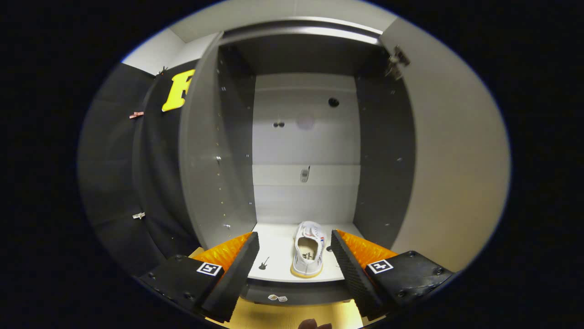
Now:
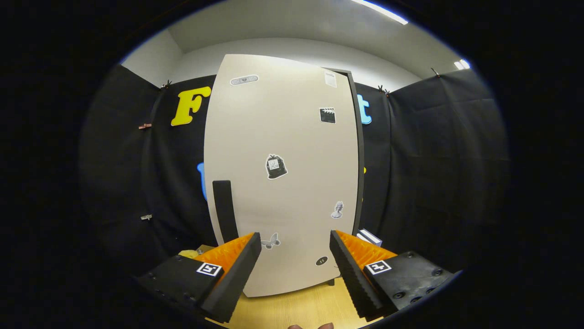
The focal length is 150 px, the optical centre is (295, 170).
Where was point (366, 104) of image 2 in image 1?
hidden
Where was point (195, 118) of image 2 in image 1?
[186, 101]
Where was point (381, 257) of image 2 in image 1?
on the gripper
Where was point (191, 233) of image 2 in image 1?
[184, 232]
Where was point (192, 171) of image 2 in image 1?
hidden
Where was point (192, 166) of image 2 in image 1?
hidden
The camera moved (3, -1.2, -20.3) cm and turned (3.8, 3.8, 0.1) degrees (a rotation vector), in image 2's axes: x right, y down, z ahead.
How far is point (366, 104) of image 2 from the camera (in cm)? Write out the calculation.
Match in image 1: hidden, so can't triangulate
Depth ≈ 90.7 cm
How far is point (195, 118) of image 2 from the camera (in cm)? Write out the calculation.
Match in image 1: (186, 101)
Lens distortion: too large to triangulate
Depth ≈ 76.8 cm
